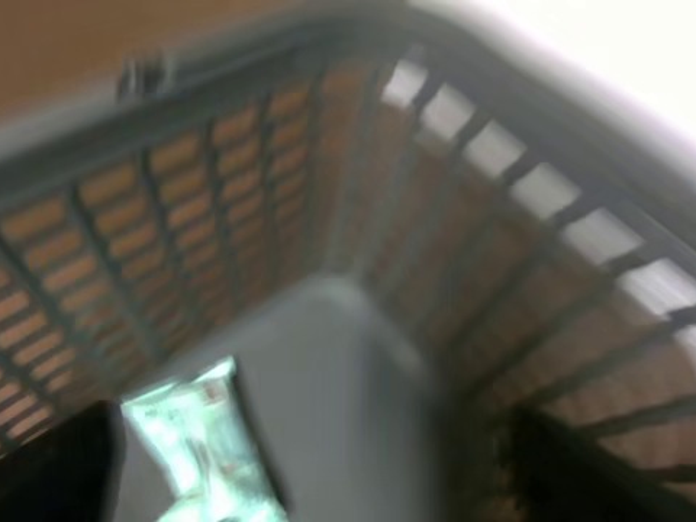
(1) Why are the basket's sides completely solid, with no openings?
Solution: They aren't solid; they have slatted openings.
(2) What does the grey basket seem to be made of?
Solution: Plastic
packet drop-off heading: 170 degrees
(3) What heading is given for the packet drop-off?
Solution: 170 degrees
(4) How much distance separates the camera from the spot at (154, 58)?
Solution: 20.6 cm
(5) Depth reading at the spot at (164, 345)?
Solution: 34.8 cm
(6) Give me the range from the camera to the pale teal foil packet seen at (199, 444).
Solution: 34.6 cm
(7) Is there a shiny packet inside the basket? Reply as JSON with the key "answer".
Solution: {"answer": "yes"}
